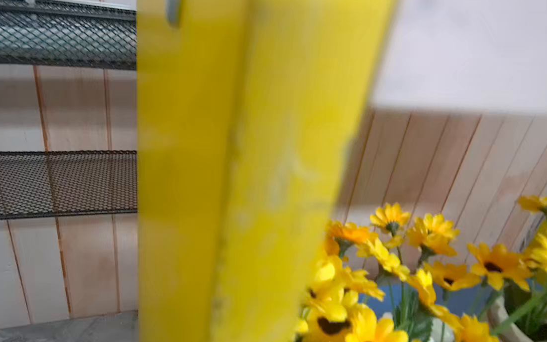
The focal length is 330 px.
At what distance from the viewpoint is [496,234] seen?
753 millimetres

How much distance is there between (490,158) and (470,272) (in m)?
0.487

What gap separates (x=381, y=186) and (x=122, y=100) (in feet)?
1.330

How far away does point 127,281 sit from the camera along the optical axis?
1.451 ft

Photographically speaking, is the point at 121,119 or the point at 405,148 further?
the point at 405,148

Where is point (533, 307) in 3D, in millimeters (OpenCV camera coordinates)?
(201, 101, 282)

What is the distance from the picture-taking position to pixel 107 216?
0.398m

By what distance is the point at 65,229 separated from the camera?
38.1cm

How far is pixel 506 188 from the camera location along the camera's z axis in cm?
69.2

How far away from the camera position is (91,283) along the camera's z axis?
42.2 cm

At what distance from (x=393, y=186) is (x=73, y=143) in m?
0.472

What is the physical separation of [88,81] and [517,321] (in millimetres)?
433

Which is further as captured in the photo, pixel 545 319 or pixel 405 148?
pixel 405 148

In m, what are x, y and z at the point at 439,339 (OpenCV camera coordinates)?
(0.090, 0.087, 0.191)

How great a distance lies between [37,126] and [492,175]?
72.1 centimetres

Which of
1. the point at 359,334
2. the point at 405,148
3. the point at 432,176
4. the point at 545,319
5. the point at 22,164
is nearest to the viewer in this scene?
the point at 359,334

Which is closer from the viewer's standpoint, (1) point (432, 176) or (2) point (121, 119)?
(2) point (121, 119)

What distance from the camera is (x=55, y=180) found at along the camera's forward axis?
0.354 meters

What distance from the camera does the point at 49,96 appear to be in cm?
31.9

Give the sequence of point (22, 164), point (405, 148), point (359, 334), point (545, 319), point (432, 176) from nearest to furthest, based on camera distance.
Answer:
1. point (359, 334)
2. point (545, 319)
3. point (22, 164)
4. point (405, 148)
5. point (432, 176)

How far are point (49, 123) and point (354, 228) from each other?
0.318 m

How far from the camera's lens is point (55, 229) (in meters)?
0.376

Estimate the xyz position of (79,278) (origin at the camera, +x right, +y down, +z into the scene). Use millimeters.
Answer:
(-259, 134, 412)
